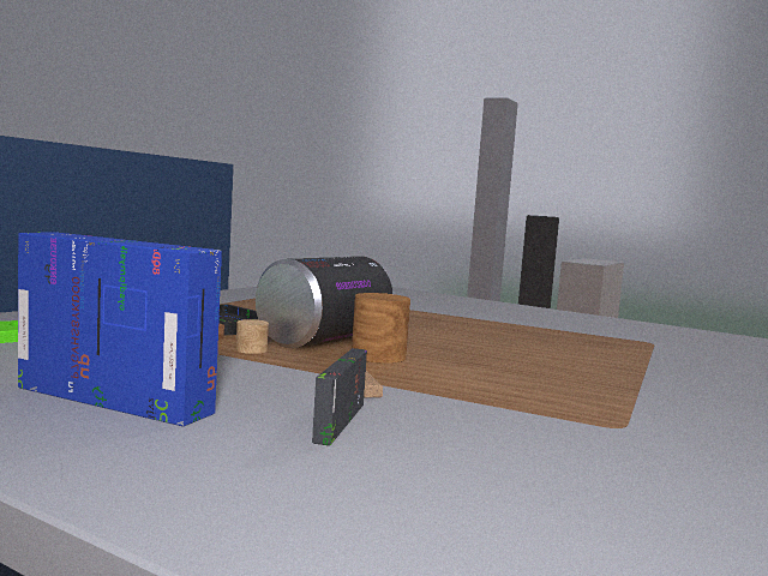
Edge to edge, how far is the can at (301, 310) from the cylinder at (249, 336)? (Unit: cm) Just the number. 1.1
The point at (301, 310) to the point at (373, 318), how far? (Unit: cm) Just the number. 6.0
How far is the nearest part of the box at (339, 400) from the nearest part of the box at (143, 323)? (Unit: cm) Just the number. 6.5
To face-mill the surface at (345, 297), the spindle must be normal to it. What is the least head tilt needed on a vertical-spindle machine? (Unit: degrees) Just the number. 77
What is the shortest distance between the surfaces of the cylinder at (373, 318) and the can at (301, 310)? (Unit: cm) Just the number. 1.0
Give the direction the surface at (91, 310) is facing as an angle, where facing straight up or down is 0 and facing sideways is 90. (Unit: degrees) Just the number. 90
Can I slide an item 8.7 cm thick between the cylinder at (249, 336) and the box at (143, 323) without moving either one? yep
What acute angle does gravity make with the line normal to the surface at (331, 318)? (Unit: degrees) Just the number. 77
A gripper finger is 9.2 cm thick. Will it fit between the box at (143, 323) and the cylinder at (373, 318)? yep
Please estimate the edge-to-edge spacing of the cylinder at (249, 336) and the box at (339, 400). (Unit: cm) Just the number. 14.2
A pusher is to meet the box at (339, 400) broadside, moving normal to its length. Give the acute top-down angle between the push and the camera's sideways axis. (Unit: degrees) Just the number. 11
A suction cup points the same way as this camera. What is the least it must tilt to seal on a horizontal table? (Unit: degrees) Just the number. 83
